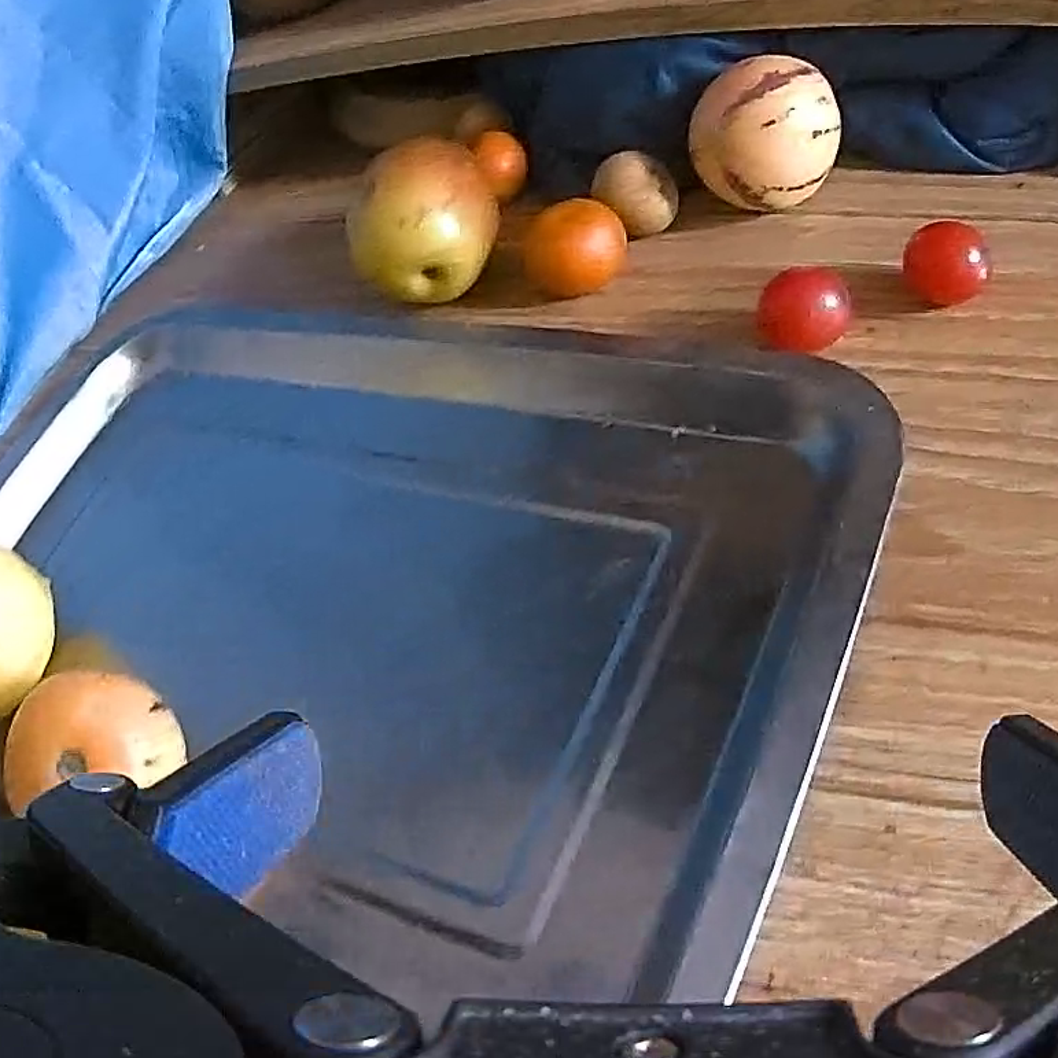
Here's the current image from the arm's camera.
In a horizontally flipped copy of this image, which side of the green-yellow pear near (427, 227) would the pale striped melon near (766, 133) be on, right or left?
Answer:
left
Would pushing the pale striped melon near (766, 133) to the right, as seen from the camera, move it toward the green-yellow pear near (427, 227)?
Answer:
no
